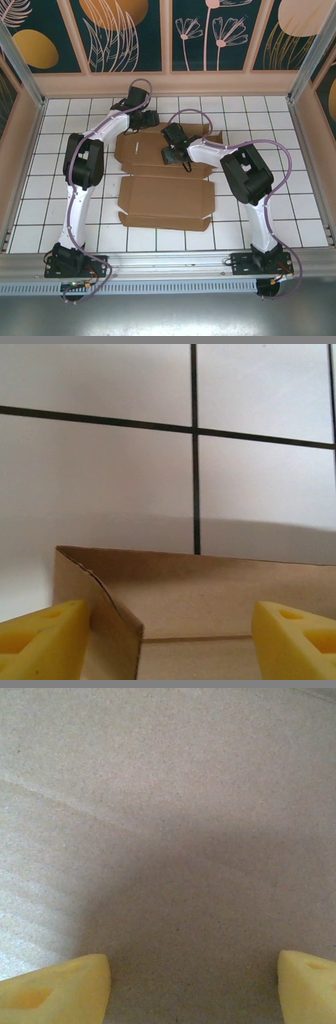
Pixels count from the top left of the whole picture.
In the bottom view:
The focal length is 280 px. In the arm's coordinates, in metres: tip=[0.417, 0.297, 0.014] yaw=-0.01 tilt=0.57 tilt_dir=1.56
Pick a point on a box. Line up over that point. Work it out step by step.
Box: pixel (186, 810)
Going straight down, the gripper lands at: (192, 965)
Error right in the picture ≈ -0.001 m
Error up in the picture ≈ 0.054 m
Picture right, in the arm's axes = (cos(yaw), sin(yaw)) = (cos(-0.01), sin(-0.01)) = (1.000, -0.010)
Picture up, in the arm's axes = (-sin(yaw), cos(yaw)) = (0.010, 1.000)
Move = error right * picture right + error up * picture up = -0.001 * (1.000, -0.010) + 0.054 * (0.010, 1.000) = (0.000, 0.054) m
Goal = tip + move = (0.417, 0.297) + (0.000, 0.054) = (0.417, 0.351) m
Distance to move = sqrt(0.000^2 + 0.054^2) = 0.054 m
Lined up already (within 0.02 m)? 0.054 >= 0.02, so no
